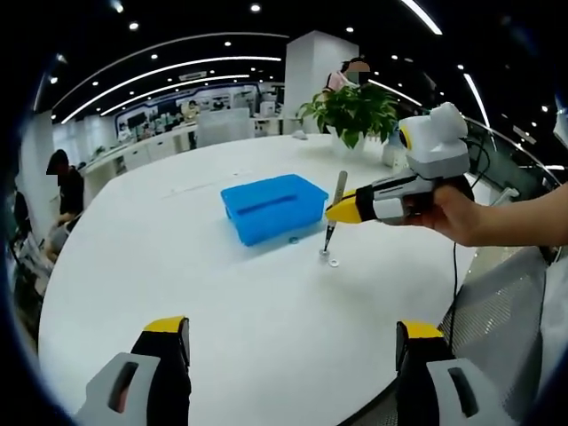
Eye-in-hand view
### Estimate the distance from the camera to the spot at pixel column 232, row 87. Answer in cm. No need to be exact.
391

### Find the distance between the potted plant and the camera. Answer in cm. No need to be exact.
50

